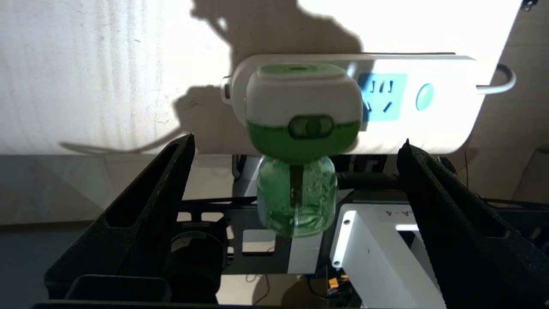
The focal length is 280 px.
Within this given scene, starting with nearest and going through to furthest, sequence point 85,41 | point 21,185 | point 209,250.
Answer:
point 85,41, point 209,250, point 21,185

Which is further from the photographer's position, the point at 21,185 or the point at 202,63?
the point at 21,185

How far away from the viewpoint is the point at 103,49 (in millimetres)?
198

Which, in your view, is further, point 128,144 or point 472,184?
point 472,184

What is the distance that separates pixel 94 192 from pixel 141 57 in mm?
1167

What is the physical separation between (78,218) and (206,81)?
1.307 metres

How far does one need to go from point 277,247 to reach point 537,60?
42.41 inches

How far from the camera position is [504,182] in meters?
1.182

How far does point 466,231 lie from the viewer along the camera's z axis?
7.9 centimetres

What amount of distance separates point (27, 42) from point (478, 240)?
11.02 inches

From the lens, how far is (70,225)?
1162 mm

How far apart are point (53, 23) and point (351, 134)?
0.708 ft

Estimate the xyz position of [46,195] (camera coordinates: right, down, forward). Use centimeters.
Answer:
(-93.8, 15.1, 113.4)

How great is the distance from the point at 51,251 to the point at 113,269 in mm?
1301

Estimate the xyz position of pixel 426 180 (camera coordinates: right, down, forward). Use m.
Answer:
(0.055, 0.008, 0.101)

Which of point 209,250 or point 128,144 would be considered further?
point 209,250

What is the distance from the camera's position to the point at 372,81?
7.86 inches

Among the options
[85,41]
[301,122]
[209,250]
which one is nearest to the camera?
[301,122]

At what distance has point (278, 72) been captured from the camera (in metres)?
0.123

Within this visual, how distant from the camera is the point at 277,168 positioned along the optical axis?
0.144 meters

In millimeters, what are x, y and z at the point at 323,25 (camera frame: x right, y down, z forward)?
(34, -95, 199)

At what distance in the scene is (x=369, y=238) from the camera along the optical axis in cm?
41.8

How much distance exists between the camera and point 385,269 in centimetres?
37.4
